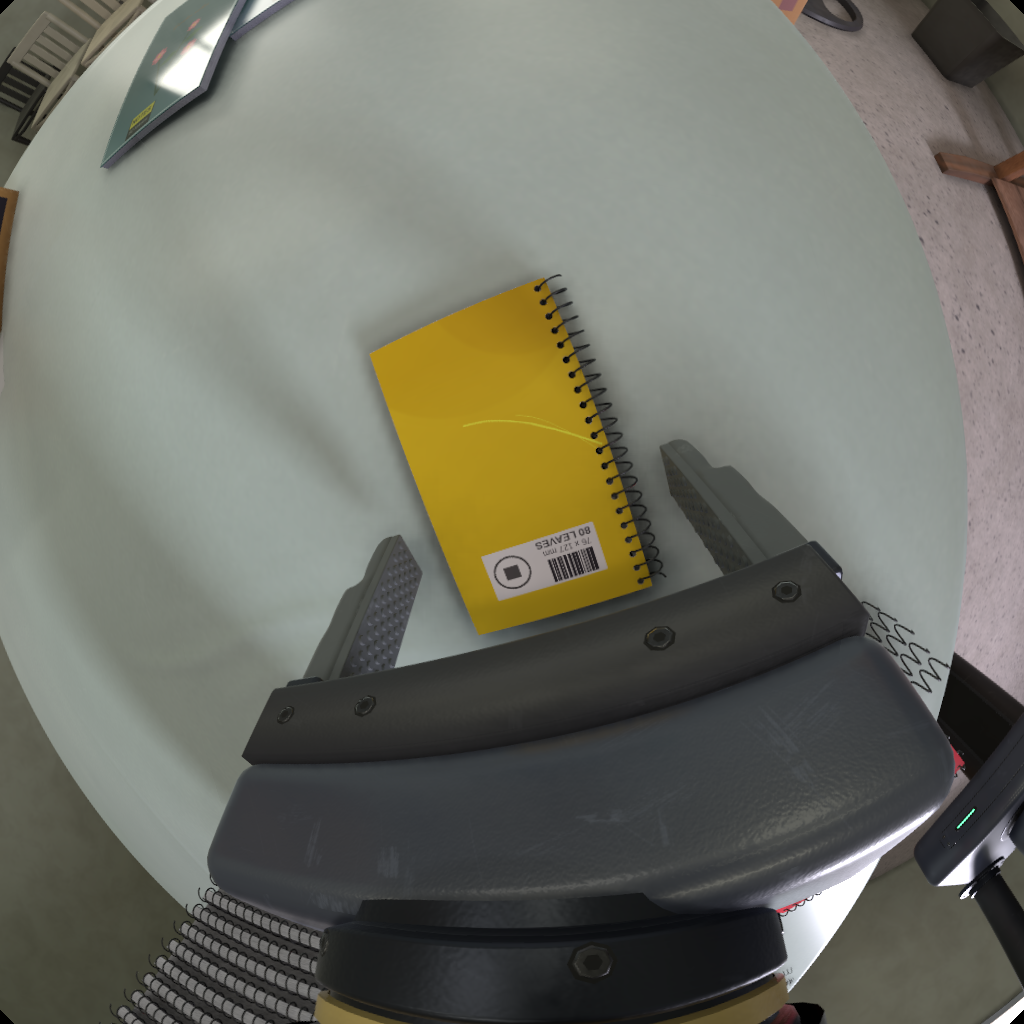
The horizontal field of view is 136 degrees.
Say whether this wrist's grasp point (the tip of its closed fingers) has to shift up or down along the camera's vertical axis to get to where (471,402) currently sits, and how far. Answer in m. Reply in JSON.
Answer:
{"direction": "up", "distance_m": 0.042}

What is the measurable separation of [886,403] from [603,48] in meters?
0.222

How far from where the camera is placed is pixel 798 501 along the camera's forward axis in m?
0.157

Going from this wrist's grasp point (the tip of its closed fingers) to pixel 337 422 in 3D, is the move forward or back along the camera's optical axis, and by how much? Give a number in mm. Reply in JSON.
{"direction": "forward", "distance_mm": 21}

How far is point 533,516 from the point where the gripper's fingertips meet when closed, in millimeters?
10

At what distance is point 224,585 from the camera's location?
205 millimetres

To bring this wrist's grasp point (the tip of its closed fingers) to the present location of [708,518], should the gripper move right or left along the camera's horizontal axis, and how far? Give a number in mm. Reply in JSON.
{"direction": "right", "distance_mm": 44}

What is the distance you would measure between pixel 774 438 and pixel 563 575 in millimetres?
105

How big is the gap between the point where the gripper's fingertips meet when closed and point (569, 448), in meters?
0.028

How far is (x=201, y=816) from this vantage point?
0.282m

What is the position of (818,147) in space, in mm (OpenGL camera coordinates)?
(151, 179, -117)

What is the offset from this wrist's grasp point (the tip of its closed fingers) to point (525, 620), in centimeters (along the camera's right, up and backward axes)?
(-0.2, -4.5, -1.9)

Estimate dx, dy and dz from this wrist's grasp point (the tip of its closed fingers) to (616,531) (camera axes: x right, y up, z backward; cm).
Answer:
(3.2, -0.7, -0.6)

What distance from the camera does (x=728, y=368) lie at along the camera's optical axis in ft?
0.495

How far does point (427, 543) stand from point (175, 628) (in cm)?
20.5

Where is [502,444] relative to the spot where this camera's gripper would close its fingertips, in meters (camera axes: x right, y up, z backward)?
(-0.011, 0.026, -0.005)

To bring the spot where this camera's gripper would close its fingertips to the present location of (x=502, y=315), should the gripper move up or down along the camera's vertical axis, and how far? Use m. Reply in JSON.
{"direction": "up", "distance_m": 0.075}

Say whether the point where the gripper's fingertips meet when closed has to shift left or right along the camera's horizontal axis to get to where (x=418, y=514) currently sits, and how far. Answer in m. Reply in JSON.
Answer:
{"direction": "left", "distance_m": 0.047}

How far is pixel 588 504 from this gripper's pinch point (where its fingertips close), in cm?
2.2

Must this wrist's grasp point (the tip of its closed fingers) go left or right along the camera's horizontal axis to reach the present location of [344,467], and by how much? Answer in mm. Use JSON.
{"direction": "left", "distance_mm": 82}
